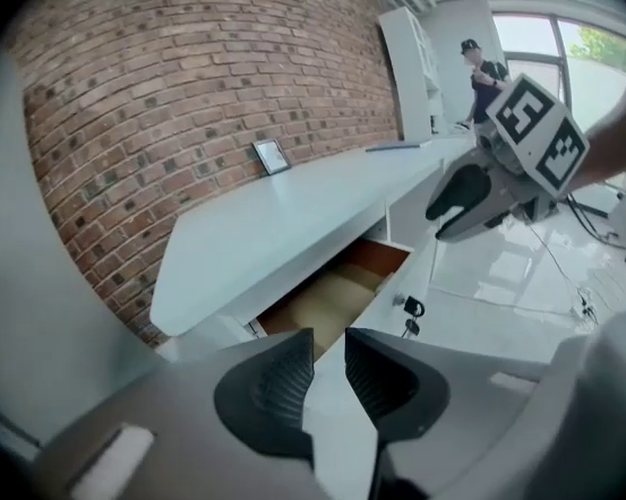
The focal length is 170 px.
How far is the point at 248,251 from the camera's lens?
128 millimetres

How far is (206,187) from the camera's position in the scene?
1.783 ft

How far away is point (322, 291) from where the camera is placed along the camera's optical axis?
0.407 metres

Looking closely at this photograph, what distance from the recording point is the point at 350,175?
273mm

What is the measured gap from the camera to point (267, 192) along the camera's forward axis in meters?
0.327

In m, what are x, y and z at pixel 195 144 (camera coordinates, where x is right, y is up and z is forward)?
(-0.412, 0.361, 0.470)

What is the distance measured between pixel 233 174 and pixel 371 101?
1114mm

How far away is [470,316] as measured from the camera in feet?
1.956

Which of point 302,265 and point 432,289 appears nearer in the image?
point 302,265

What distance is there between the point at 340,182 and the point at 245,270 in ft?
0.660

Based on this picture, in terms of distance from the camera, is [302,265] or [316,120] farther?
[316,120]

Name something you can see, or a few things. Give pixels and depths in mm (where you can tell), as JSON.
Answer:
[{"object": "brick wall", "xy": [187, 98]}, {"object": "key", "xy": [411, 309]}, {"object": "drawer", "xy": [341, 296], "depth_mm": 375}]

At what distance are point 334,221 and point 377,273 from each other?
0.310 m

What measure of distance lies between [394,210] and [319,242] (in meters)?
0.716

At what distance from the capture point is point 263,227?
163mm

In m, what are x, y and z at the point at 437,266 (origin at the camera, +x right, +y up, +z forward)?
(0.778, -0.106, 0.904)

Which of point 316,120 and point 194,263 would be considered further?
point 316,120

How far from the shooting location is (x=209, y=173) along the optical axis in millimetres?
535
